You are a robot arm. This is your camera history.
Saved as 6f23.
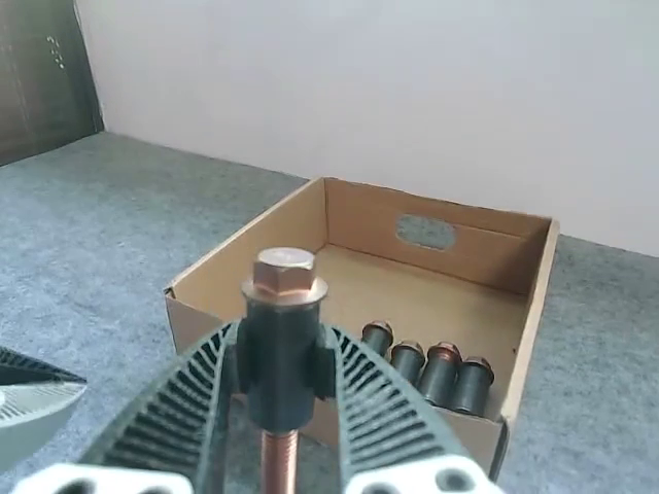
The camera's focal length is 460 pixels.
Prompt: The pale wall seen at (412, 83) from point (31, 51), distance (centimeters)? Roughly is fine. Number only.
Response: 48

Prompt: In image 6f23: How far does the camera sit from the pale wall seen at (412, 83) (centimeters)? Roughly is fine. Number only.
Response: 43

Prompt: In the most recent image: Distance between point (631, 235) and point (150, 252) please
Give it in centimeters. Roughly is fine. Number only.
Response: 43

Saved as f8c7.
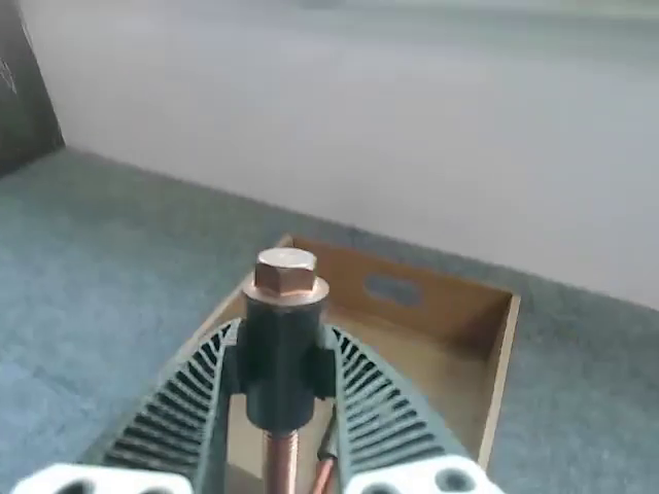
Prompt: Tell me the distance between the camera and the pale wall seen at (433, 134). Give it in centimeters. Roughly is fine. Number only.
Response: 40

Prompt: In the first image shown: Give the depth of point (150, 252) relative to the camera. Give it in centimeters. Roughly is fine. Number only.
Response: 44

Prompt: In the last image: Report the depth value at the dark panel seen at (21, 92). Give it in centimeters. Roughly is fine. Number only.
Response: 58

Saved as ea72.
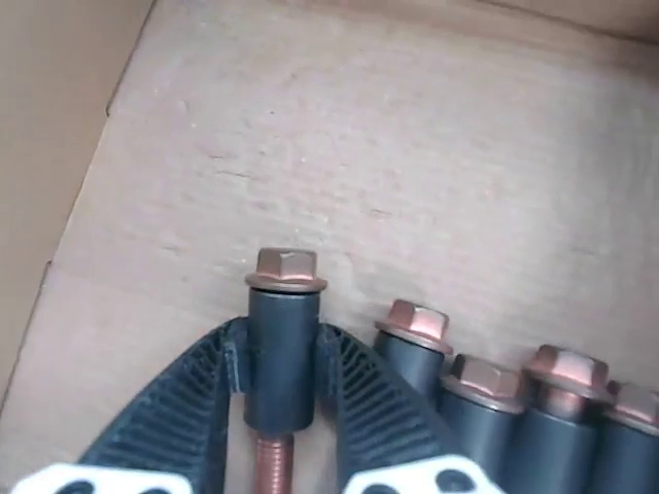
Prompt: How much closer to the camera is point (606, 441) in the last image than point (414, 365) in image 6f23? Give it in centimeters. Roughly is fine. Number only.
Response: 15

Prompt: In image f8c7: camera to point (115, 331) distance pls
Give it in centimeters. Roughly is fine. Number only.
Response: 40

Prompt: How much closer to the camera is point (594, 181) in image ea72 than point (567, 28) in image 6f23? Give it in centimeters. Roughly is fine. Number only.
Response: 21

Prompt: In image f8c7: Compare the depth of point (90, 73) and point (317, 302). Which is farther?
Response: point (90, 73)

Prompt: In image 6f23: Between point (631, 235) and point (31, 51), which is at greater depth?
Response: point (31, 51)

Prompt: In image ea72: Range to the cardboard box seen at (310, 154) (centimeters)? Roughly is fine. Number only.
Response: 15

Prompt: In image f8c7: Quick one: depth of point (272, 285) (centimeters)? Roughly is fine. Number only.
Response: 11

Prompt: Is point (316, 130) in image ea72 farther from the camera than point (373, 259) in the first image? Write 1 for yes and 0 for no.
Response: 0

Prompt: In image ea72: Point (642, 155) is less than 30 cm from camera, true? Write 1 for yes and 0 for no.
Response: 1

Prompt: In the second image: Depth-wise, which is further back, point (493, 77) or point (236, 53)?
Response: point (236, 53)

